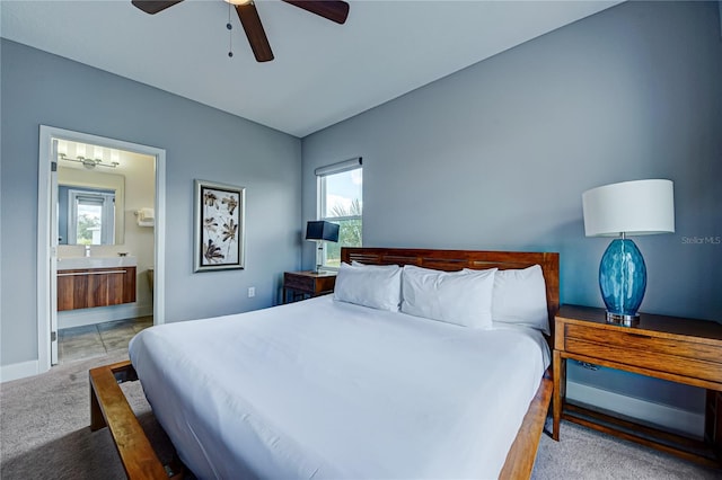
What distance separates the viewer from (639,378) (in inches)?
74.1

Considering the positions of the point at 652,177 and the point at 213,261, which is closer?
the point at 652,177

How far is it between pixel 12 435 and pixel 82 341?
76.1 inches

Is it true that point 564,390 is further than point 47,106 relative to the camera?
No

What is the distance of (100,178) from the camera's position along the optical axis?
4.24 m

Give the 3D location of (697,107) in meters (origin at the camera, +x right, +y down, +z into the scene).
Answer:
(2.05, -0.81, 1.75)

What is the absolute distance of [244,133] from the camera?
3.83 meters

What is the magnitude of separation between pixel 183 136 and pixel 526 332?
12.7 feet

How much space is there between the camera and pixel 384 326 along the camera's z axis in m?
1.94

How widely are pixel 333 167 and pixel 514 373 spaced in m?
3.22

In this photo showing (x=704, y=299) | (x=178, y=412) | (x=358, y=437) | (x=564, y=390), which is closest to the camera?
(x=358, y=437)

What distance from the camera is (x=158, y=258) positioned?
10.2ft

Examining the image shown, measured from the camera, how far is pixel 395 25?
2.17 metres

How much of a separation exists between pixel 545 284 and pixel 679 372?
78 centimetres

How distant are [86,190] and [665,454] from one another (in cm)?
644

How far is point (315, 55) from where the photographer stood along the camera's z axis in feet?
8.28

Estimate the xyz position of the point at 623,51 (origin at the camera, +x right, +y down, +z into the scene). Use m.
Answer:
(1.80, -1.30, 1.97)

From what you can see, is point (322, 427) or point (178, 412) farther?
point (178, 412)

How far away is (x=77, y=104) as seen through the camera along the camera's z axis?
8.73 feet

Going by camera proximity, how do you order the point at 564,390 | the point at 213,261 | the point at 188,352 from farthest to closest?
the point at 213,261, the point at 564,390, the point at 188,352

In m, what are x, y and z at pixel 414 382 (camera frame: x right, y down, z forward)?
(0.22, 0.58, 1.17)

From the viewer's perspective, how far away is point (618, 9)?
1.98 meters

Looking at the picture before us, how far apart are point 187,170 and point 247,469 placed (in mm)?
3399
